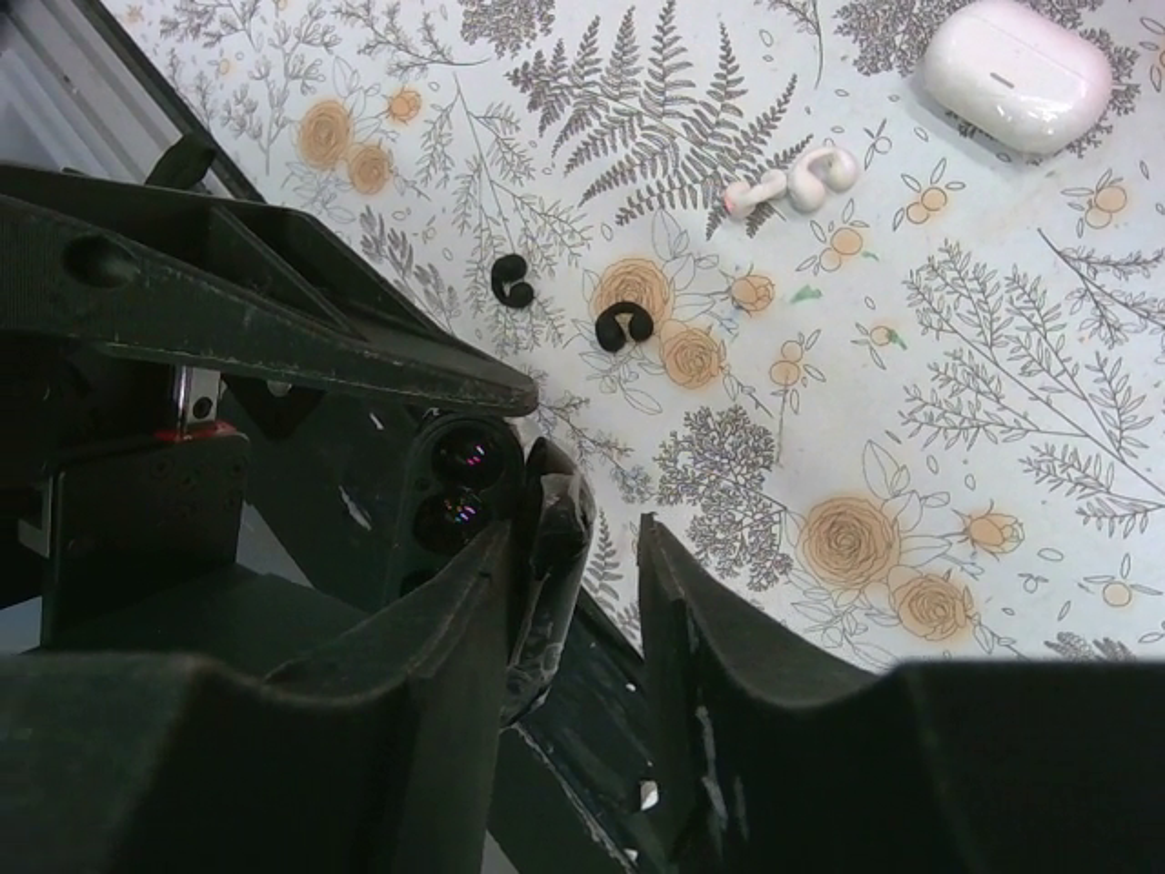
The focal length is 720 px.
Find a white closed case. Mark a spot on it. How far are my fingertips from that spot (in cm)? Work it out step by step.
Where the fingertips would meet: pixel (576, 537), depth ≈ 14.9 cm
White closed case: pixel (1014, 70), depth ≈ 25.9 cm
Forward = object depth - fingertip depth = 25.9 - 14.9 = 11.0 cm
Right of the fingertips ≈ 15.9 cm
Down from the fingertips ≈ -15.6 cm
Total distance = sqrt(forward^2 + right^2 + down^2) = sqrt(11.0^2 + 15.9^2 + (-15.6)^2) = 24.8 cm
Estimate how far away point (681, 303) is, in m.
0.33
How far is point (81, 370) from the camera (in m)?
0.15
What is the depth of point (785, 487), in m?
0.32
